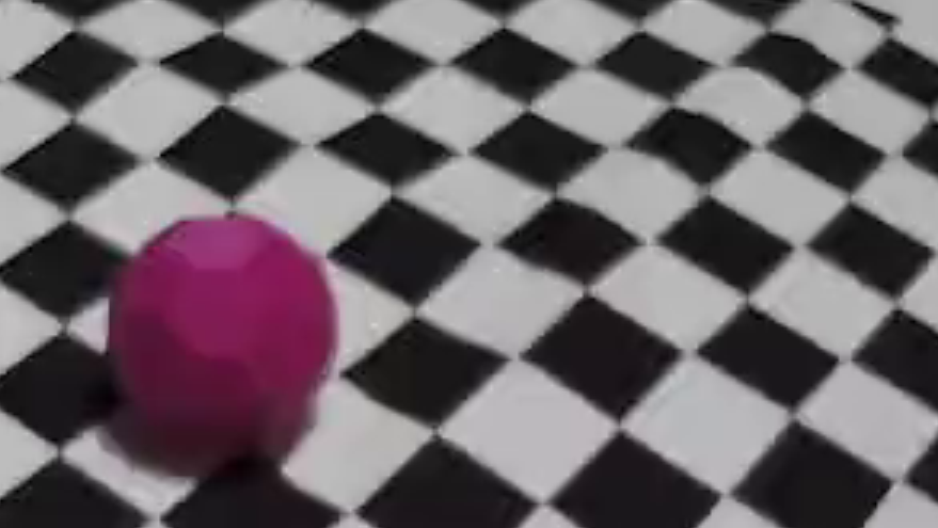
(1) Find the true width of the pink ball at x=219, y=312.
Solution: about 3.2 cm
